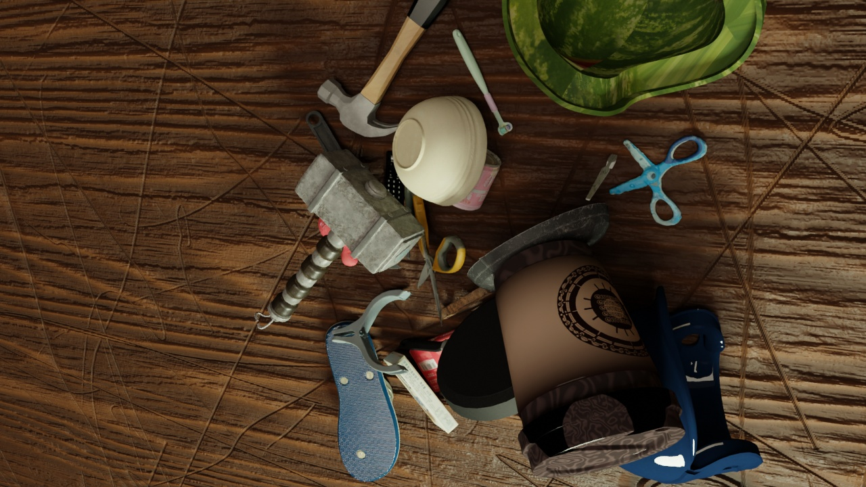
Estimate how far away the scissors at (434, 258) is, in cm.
91.0
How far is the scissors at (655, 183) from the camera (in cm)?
82.2
